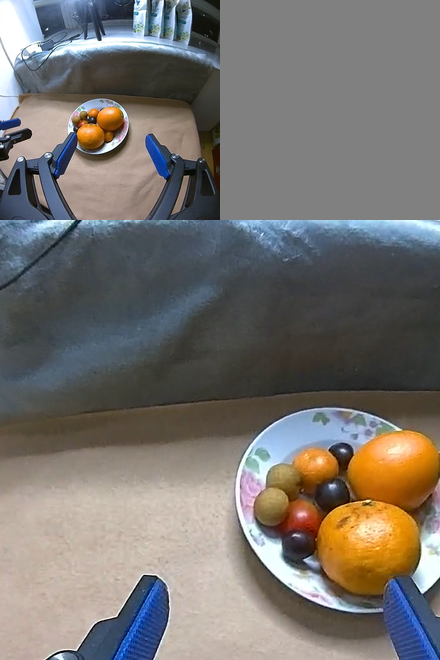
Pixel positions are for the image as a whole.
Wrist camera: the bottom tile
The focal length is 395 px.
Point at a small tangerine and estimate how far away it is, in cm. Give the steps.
Position in the image: (315, 466)
Edges: (298, 477), (332, 454)
Size in the image = sqrt((332 - 298)**2 + (477 - 454)**2) = 41 px
True size ~ 3.3 cm
Depth = focal length * true size / size in the image = 395 * 3.3 / 41 = 31.8 cm
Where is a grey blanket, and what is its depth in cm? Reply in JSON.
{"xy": [187, 306], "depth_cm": 25.9}
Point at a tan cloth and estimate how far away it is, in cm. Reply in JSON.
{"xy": [25, 540], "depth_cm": 26.8}
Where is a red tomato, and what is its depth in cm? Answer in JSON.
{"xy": [302, 515], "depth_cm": 28.6}
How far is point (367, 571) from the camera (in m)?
0.238
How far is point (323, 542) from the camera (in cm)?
26.2
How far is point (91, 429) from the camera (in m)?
0.332
